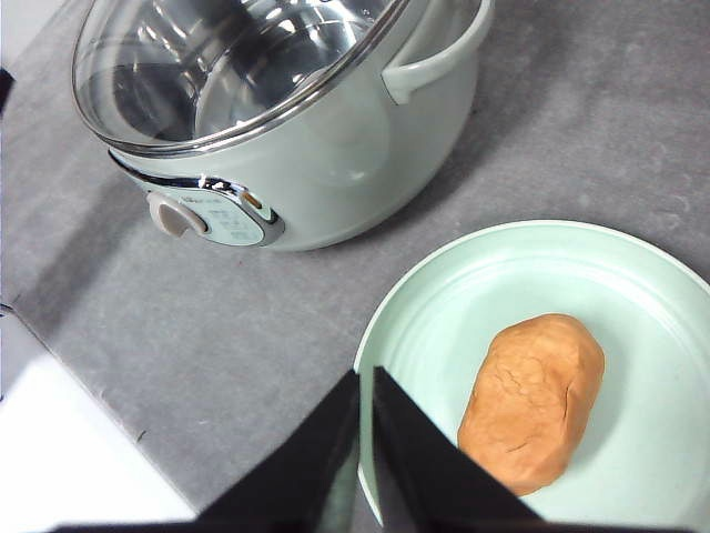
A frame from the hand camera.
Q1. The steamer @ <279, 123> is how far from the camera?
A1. 9.5in

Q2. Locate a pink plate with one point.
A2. I can't spot any pink plate.

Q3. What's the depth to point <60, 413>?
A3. 15.6in

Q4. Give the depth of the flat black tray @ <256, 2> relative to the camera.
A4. I can't answer that: there isn't a flat black tray in the photo.

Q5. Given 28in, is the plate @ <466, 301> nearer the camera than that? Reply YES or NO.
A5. YES

